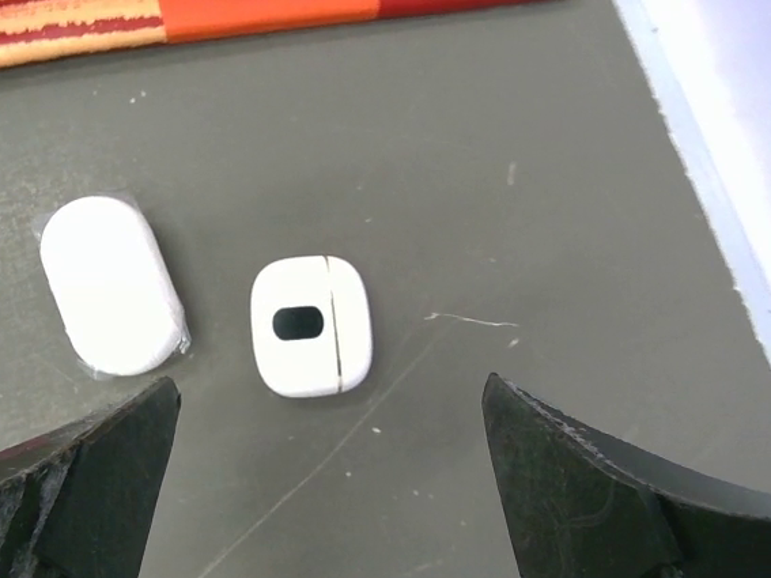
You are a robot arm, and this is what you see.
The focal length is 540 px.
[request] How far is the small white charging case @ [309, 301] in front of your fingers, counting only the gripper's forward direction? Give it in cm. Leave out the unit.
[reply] 5.0
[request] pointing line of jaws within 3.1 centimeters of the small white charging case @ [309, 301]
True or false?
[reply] True.
